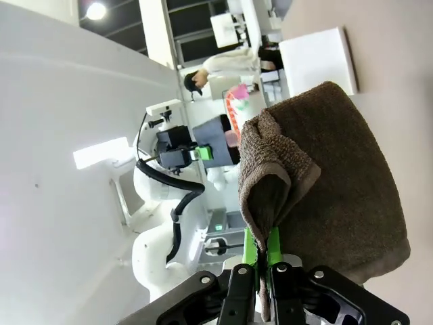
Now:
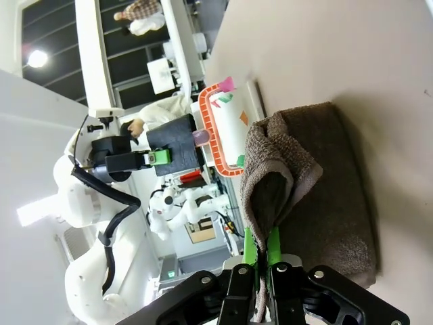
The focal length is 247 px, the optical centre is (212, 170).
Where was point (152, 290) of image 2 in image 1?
[198, 241]
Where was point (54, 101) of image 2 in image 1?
[115, 51]
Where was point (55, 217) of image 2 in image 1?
[111, 161]
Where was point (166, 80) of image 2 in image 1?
[230, 34]
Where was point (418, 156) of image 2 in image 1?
out of view
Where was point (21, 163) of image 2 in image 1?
[80, 109]
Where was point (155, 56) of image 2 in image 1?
[219, 11]
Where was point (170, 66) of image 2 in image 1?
[234, 21]
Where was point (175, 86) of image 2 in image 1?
[238, 41]
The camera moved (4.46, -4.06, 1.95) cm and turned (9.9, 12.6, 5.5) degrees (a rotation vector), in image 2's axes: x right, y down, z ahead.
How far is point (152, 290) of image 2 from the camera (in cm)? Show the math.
Match in image 1: (198, 241)
Lens distortion: too large to triangulate
Depth ≈ 441.6 cm
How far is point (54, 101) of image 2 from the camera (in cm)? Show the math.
Match in image 1: (115, 51)
Lens distortion: too large to triangulate
Depth ≈ 288.2 cm
